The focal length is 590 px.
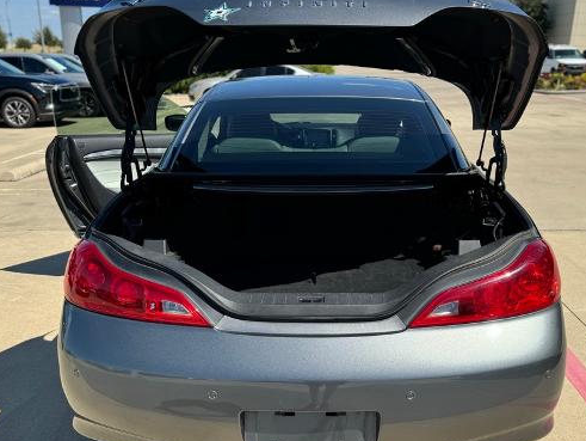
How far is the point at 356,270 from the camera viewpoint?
2.56 meters

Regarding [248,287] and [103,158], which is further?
[103,158]

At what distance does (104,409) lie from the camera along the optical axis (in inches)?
76.8

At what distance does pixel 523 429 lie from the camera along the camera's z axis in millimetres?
1922

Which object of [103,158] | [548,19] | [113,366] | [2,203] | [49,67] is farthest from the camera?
[548,19]

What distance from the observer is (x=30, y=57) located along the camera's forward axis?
16450 mm

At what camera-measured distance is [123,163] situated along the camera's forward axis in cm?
280

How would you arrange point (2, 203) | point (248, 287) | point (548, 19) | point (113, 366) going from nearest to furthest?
point (113, 366) → point (248, 287) → point (2, 203) → point (548, 19)

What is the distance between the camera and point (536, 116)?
16409 mm

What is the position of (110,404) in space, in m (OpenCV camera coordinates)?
(-0.59, 0.60, 1.93)

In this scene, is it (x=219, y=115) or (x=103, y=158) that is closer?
(x=219, y=115)

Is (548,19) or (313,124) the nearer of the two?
(313,124)

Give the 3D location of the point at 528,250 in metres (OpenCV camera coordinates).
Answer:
(0.82, 0.10, 2.03)

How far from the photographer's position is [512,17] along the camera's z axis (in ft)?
6.70

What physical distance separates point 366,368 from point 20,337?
8.42 ft

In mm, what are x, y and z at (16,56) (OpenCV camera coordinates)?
(-7427, -4392, 16211)

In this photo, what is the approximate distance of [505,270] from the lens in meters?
1.94

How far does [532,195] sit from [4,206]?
6.15 m

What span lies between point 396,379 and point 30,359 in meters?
2.34

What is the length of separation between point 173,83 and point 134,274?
1.58 m

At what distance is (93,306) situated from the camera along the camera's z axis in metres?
2.00

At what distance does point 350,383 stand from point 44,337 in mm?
2425

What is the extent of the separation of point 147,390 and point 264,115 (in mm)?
1877
